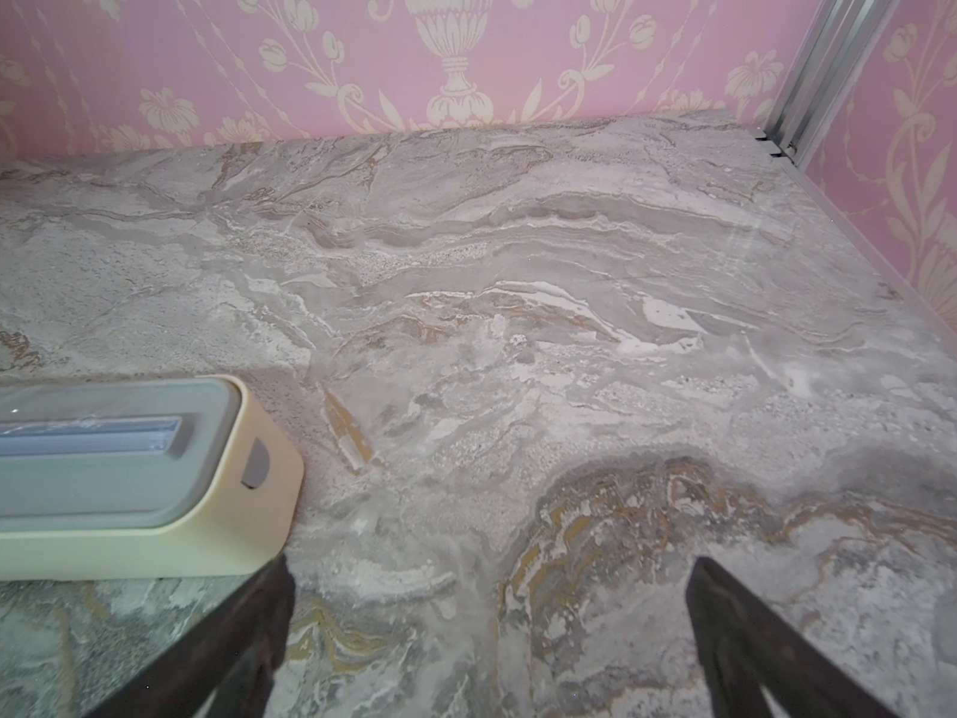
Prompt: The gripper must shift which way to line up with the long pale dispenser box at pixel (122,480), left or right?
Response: left

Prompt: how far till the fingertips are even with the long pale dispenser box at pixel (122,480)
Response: 0.033 m

